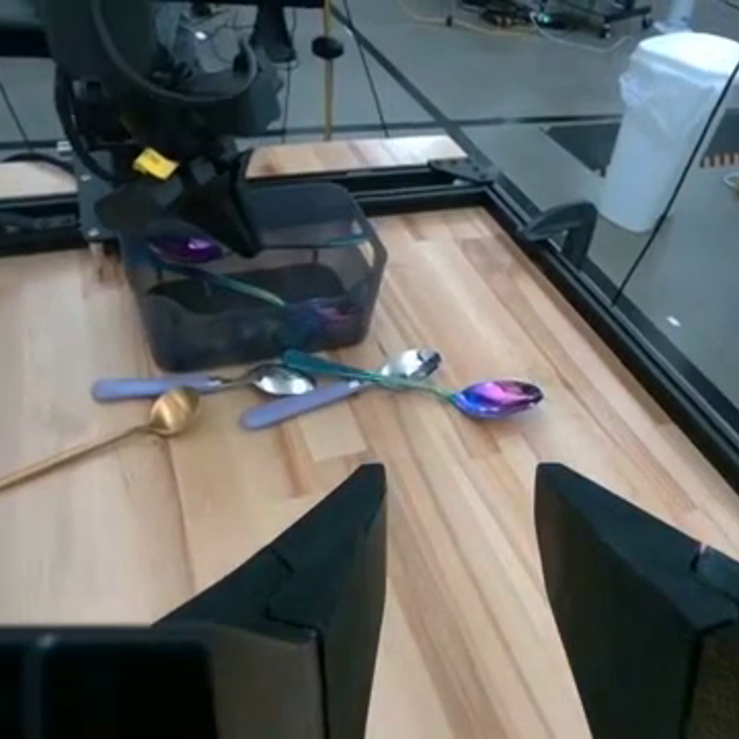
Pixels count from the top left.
Give me the depth of the gold spoon seen at (64, 460). No need to be exact.
About 45 centimetres.
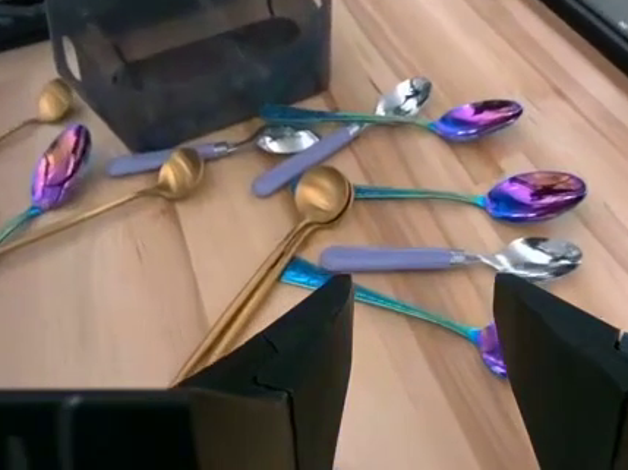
Give me the depth of the lilac handle seen at (448, 256). No need to be exact.
About 32 centimetres.
